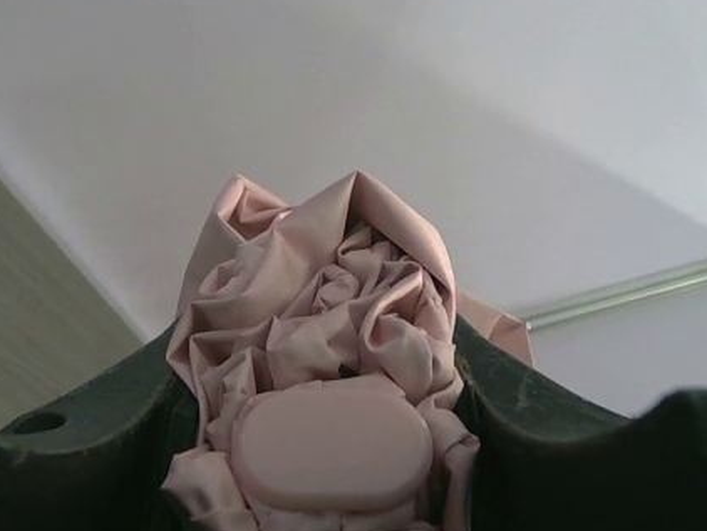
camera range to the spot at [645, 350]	98.8 centimeters
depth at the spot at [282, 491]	7.8 centimeters
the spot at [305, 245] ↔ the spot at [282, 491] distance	4.1 centimeters
